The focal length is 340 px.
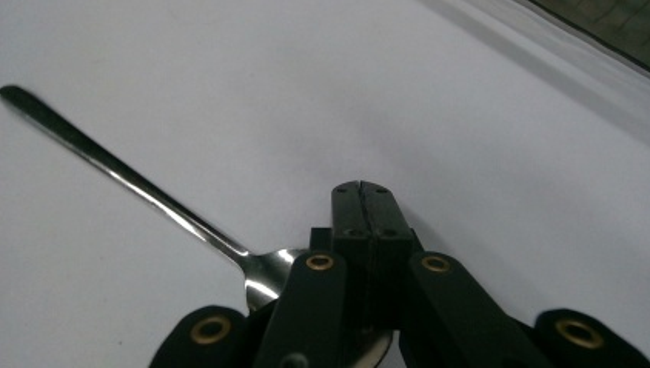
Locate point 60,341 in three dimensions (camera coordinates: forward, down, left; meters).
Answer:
(0.107, 0.051, 0.085)

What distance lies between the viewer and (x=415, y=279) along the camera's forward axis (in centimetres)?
6.7

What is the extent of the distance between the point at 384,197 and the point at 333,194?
1.4 cm

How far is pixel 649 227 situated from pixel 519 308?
0.176 feet

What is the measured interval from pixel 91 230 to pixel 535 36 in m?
0.196

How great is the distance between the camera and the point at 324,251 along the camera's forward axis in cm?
7.5

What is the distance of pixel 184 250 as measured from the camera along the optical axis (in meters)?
0.116

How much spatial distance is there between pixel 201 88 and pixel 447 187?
10.7cm

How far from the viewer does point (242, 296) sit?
100 mm

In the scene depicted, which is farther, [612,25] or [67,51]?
[67,51]

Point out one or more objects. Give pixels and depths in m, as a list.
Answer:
- spoon (137, 184): 0.126 m

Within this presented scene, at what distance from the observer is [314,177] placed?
0.124 meters

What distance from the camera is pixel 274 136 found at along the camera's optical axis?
13.1 centimetres

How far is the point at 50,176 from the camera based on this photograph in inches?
5.08

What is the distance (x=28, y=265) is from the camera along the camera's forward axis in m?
0.116

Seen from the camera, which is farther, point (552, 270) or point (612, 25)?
point (612, 25)

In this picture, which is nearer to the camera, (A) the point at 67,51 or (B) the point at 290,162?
(B) the point at 290,162

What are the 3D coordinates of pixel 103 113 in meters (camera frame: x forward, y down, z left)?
(0.139, -0.030, 0.093)
